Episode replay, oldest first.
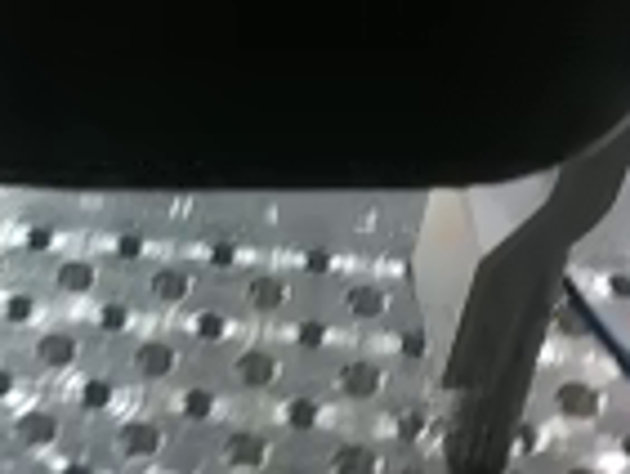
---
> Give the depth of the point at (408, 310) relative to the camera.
Approximately 27.9 cm.
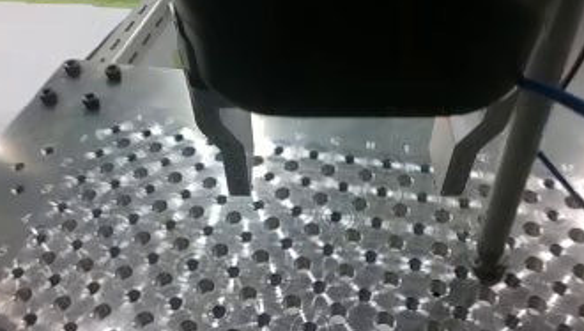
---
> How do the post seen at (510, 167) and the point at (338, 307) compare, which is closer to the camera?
The post seen at (510, 167).
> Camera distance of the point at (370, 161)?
Approximately 28.6 cm.
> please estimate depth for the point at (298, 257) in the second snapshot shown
Approximately 24.9 cm.
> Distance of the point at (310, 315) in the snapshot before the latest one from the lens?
Approximately 27.7 cm.
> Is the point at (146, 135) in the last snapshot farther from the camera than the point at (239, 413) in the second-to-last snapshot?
Yes.
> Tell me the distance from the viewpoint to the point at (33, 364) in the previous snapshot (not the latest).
Approximately 26.4 cm.
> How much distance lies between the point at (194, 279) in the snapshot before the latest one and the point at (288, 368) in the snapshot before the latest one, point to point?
Approximately 3.0 cm.
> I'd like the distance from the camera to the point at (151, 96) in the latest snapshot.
Approximately 34.1 cm.
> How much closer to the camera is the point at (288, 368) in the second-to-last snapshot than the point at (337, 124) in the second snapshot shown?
4.2 cm.
